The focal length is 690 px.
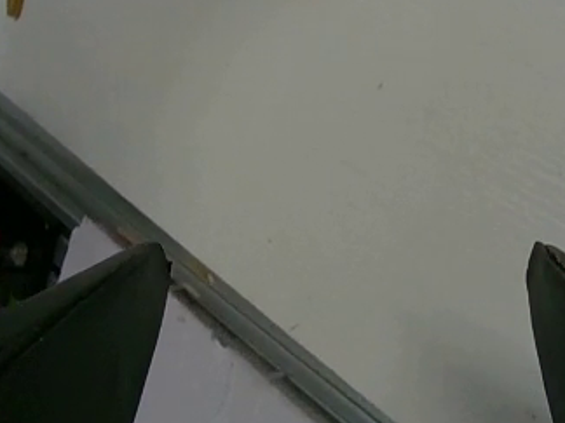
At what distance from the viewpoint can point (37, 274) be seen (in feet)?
1.685

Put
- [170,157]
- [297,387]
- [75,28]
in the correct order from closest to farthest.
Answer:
[297,387], [170,157], [75,28]

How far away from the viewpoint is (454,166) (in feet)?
0.940

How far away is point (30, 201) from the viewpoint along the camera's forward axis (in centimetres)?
52.2

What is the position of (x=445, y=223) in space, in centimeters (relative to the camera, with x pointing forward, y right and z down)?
(29.0, 7.1, 0.5)

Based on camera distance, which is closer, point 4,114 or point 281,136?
point 281,136

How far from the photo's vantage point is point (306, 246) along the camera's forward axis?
346mm

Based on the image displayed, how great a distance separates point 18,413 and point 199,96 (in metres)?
0.323

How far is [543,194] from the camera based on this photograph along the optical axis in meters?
0.258

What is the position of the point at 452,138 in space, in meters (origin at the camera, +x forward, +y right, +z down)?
(0.287, 0.073, -0.031)

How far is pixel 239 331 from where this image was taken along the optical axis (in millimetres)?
379

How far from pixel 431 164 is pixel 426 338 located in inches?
3.01

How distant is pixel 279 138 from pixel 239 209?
4.8cm

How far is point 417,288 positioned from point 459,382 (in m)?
0.044

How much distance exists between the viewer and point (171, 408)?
413mm

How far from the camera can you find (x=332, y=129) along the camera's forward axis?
0.334 metres

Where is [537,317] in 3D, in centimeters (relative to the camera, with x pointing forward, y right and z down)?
(14.0, 5.4, 2.3)

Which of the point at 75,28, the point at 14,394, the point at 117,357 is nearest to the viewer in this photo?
the point at 14,394

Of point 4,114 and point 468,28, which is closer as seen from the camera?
point 468,28

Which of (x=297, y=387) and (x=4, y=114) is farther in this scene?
(x=4, y=114)

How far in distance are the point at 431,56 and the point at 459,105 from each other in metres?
0.027

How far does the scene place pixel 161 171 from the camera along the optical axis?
0.429 metres
